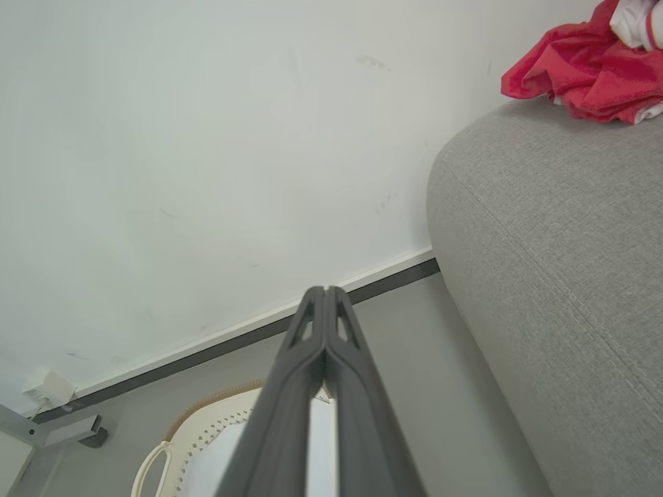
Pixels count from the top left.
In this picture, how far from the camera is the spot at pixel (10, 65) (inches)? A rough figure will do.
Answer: ~19 in
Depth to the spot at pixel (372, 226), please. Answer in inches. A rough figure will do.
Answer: ~26 in
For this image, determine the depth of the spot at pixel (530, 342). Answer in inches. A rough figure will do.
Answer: ~9 in
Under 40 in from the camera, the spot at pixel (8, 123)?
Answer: Yes
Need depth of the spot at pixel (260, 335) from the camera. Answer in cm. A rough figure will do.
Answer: ~80 cm
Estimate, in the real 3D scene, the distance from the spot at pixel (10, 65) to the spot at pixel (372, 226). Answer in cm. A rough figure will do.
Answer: ~62 cm
